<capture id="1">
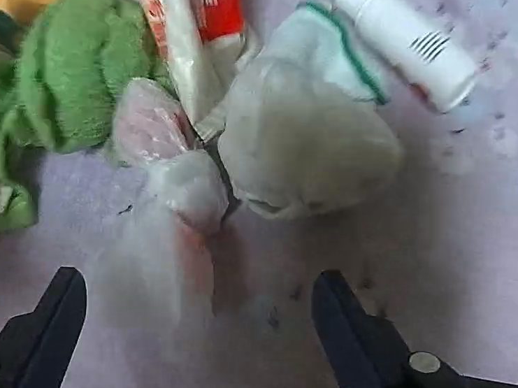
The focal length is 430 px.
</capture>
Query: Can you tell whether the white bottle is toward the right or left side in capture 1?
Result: right
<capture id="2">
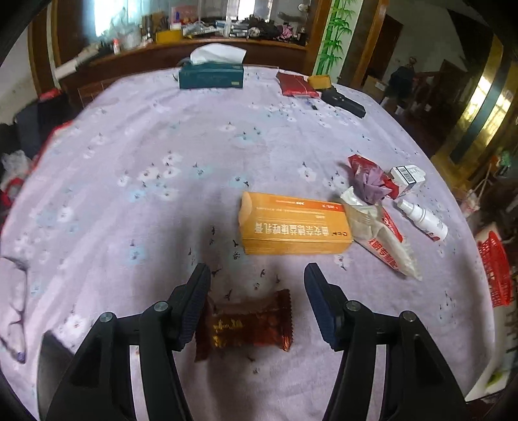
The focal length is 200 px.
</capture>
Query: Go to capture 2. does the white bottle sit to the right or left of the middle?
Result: right
